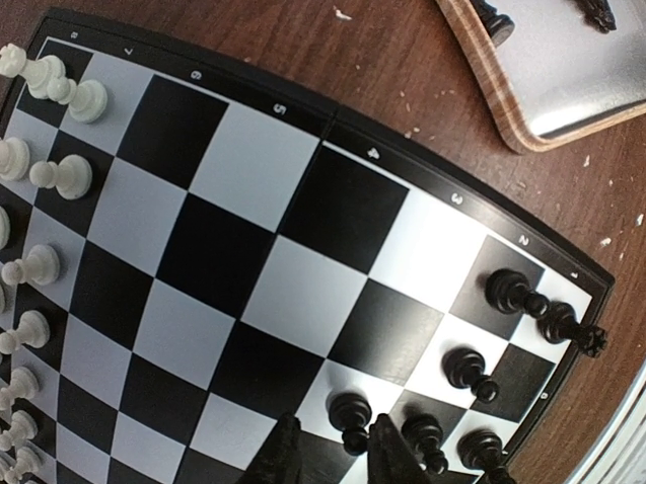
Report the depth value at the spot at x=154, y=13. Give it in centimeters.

11 cm

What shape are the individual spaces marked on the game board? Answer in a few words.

They are squares.

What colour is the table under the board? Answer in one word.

Brown

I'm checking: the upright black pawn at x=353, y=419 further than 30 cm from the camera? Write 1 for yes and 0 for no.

0

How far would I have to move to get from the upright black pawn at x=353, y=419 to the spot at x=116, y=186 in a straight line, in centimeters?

11 cm

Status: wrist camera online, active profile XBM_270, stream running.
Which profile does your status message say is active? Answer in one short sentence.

The active profile is XBM_270.

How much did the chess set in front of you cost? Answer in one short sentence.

I can't tell the chess set's price from a photo.

